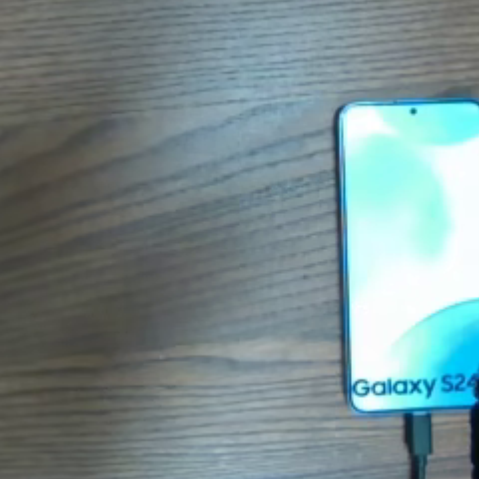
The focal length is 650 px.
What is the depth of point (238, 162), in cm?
33.1
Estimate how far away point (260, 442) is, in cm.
33.5
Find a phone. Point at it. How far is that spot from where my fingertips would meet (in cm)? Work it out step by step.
Where the fingertips would meet: at (170, 392), depth ≈ 9.5 cm
Phone: at (412, 142), depth ≈ 32.5 cm
Forward = object depth - fingertip depth = 32.5 - 9.5 = 23.0 cm
Right of the fingertips ≈ 11.9 cm
Down from the fingertips ≈ -4.4 cm
Distance = sqrt(forward^2 + right^2 + down^2) = sqrt(23.0^2 + 11.9^2 + (-4.4)^2) = 26.3 cm
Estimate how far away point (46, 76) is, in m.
0.327
